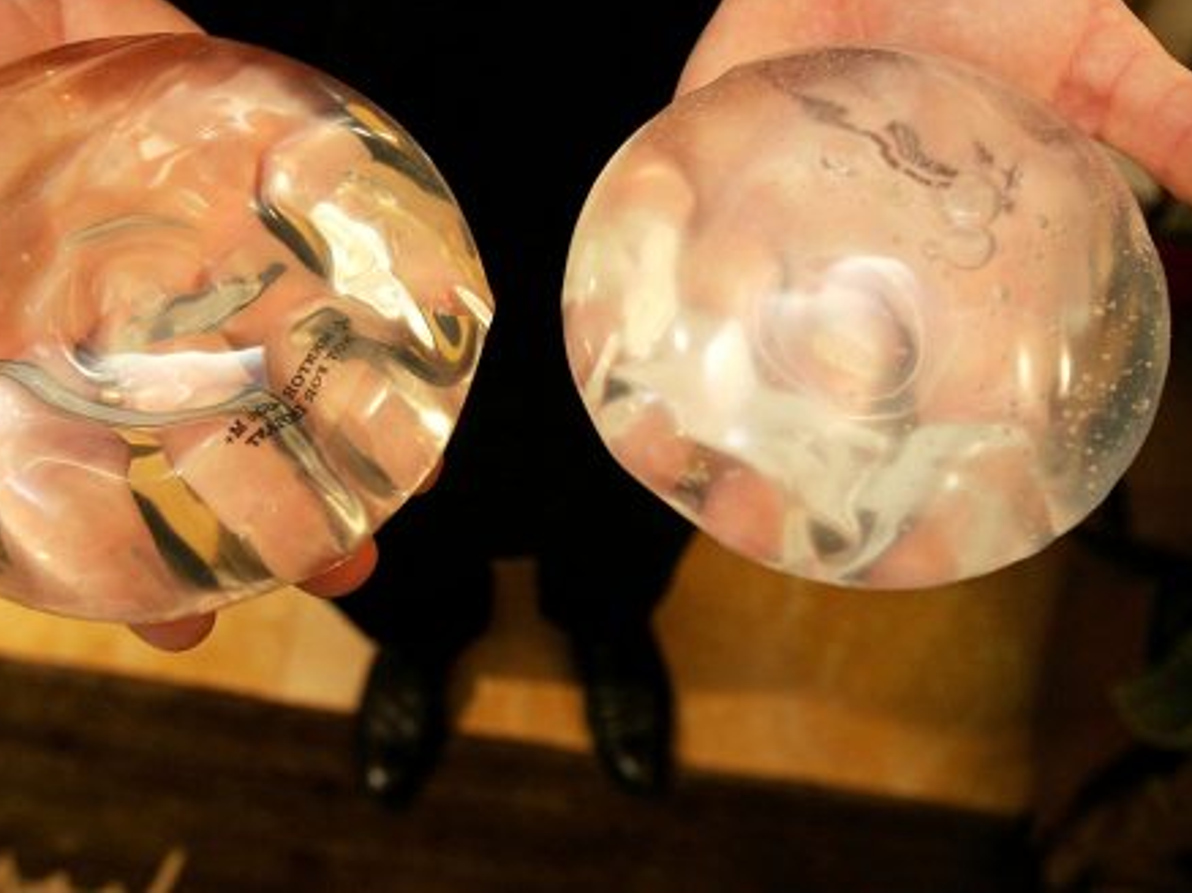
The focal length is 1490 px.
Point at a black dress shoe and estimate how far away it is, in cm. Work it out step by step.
Location: (627, 709)
Edges: (610, 638), (649, 793)
Span in the image = √((649 - 610)² + (793 - 638)²) = 160 px
Real span ≈ 19.0 cm
Distance from the camera = focal length · real span / span in the image = 1490 · 19.0 / 160 = 176.9 cm
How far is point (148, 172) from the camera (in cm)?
100.1
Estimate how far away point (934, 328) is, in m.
0.909
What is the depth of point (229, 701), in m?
1.843
